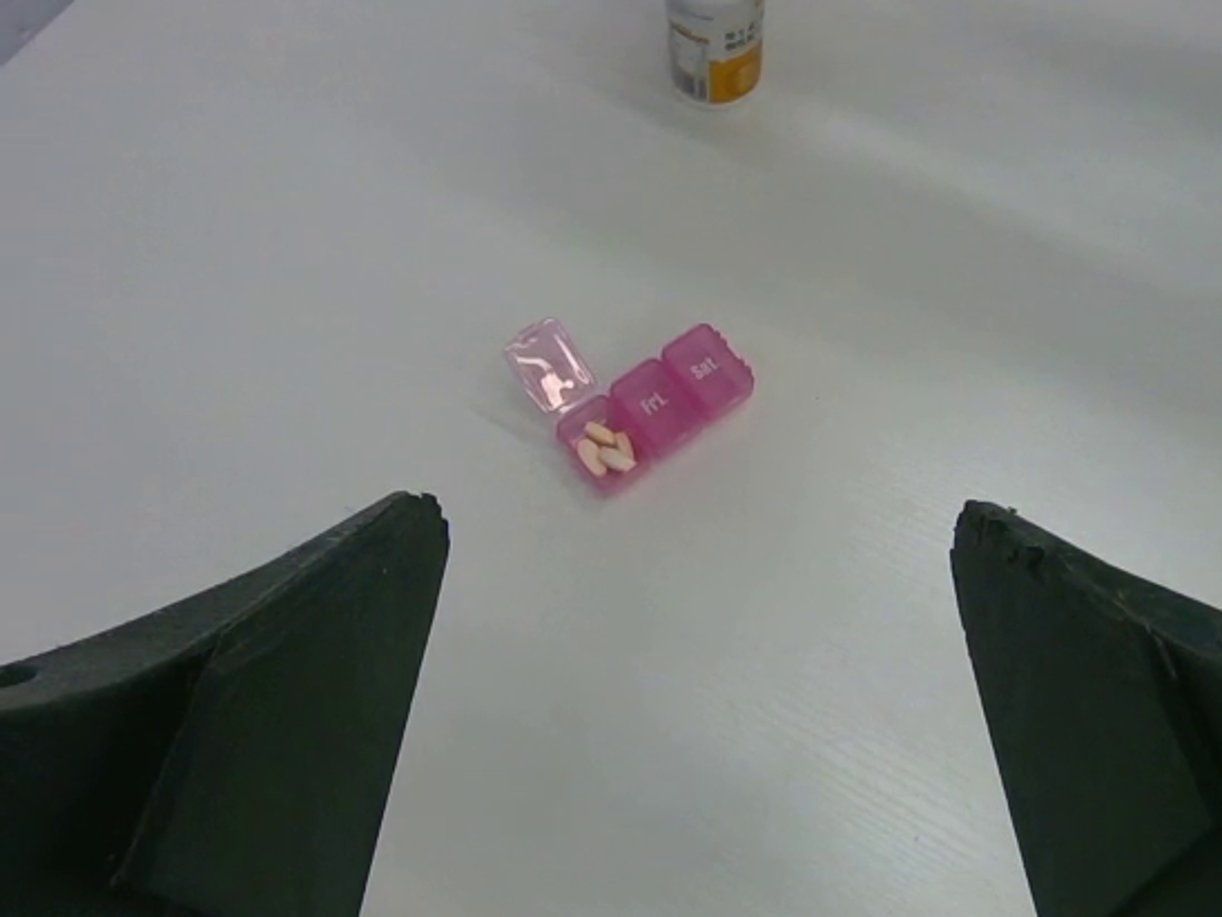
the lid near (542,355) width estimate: 3 cm
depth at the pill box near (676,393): 39 cm
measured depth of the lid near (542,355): 38 cm
